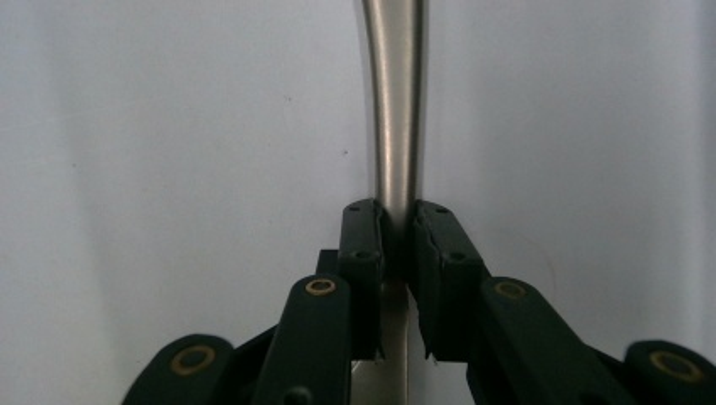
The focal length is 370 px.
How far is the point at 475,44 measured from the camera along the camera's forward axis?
10.0 cm

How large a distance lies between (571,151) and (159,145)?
11.7 cm

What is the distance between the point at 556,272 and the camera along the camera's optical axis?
0.11m

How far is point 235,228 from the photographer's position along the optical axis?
107mm

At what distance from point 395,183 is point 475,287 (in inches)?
1.21

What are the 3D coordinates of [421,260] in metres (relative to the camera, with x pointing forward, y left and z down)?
(0.080, -0.014, 0.013)

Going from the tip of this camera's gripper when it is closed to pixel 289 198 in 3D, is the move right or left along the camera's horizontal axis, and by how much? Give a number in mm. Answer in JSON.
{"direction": "left", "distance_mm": 28}

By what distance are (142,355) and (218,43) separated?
3.80 inches

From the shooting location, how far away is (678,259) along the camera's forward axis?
0.353 ft

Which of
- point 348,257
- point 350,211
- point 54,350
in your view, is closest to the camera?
point 348,257

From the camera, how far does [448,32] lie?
9.9cm

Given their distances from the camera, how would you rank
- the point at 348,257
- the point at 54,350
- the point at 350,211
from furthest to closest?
the point at 54,350 → the point at 350,211 → the point at 348,257

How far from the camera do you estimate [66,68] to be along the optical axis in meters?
0.10

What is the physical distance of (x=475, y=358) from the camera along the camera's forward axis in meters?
0.07

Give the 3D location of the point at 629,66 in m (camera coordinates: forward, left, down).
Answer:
(0.100, -0.075, -0.037)

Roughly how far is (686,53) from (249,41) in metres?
0.12

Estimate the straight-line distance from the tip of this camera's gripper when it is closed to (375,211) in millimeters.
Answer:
26

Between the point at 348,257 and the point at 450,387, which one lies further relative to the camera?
the point at 450,387

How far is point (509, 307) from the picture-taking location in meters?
0.06

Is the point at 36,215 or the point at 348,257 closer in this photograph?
the point at 348,257

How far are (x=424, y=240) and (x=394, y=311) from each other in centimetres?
2.4

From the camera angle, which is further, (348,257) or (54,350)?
(54,350)

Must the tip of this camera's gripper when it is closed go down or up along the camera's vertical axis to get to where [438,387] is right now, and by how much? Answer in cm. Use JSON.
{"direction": "down", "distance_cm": 4.2}

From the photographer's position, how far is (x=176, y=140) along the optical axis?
10.4 cm

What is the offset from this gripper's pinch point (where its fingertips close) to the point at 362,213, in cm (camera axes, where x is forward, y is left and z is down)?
(-2.7, 0.8, -0.4)

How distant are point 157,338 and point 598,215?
0.14 meters

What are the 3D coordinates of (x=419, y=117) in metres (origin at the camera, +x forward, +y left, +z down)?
(0.091, -0.015, -0.021)
